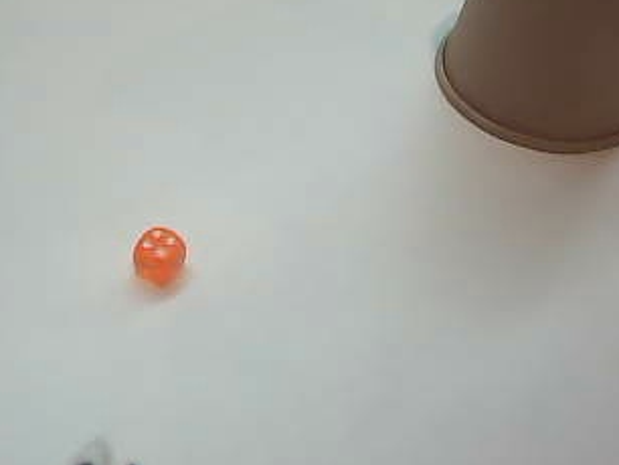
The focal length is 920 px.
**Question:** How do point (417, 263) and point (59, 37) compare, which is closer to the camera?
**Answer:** point (417, 263)

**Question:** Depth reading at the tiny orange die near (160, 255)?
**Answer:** about 0.254 metres

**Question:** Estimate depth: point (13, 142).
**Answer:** about 0.290 metres

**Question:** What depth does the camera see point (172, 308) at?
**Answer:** about 0.257 metres

